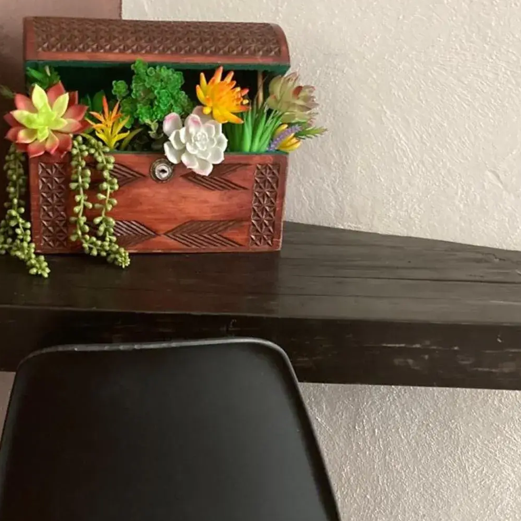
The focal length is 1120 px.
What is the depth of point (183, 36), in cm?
156.7
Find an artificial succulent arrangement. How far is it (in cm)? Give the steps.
Location: (136, 130)
Edge pixels: (7, 182), (310, 85)
Span in pixels = sqrt((310 - 7)^2 + (182 - 85)^2) = 318 px
Actual span: about 44.0 cm
Depth = focal length * actual span / span in pixels = 1120 * 44.0 / 318 = 155.0 cm
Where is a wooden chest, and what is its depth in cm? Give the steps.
Location: (149, 174)
Edge pixels: (88, 20), (230, 250)
Span in pixels = sqrt((230 - 88)^2 + (250 - 20)^2) = 270 px
Actual span: about 38.0 cm
Depth = focal length * actual span / span in pixels = 1120 * 38.0 / 270 = 157.6 cm
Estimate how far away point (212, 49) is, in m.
1.552
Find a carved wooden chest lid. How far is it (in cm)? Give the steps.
Location: (155, 41)
Edge pixels: (24, 37), (286, 48)
Span in pixels = sqrt((286 - 24)^2 + (48 - 37)^2) = 262 px
Actual span: about 36.6 cm
Depth = focal length * actual span / span in pixels = 1120 * 36.6 / 262 = 156.5 cm
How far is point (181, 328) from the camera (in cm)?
130.9
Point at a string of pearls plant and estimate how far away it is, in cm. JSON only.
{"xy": [82, 209], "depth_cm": 153.3}
